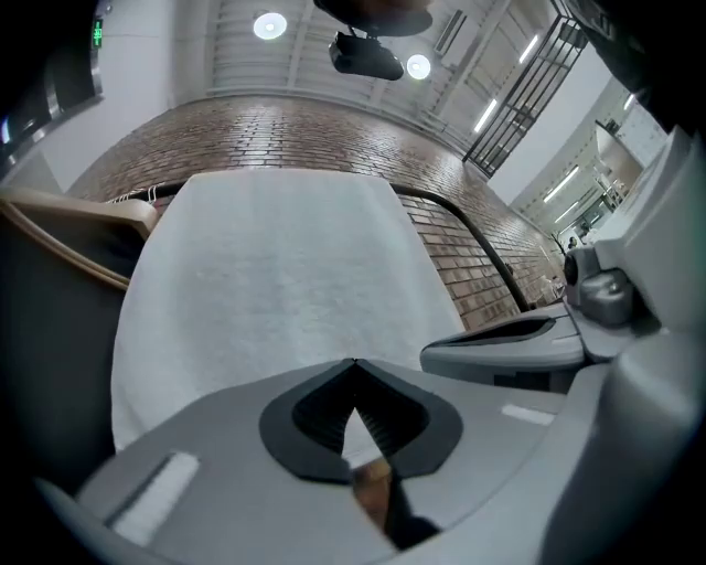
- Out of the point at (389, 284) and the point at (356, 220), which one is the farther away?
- the point at (356, 220)
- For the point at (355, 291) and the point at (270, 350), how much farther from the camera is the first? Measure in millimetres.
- 55 mm
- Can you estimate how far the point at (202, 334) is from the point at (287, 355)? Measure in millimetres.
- 83 mm
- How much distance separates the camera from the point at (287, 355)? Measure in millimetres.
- 139 mm
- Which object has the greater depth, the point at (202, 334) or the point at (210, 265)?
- the point at (210, 265)
